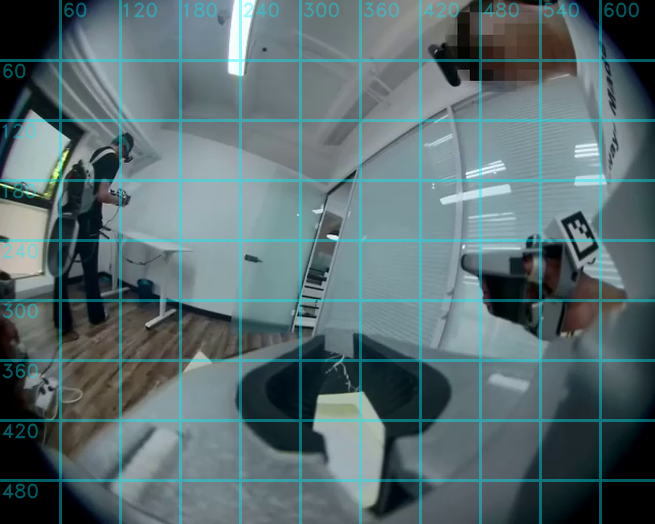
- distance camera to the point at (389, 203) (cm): 99.3
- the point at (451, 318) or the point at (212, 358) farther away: point at (212, 358)
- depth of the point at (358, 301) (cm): 101.0
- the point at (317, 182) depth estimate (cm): 227.2
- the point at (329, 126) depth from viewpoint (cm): 195.0
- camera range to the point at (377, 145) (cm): 130.0
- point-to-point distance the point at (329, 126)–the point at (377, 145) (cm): 125.0
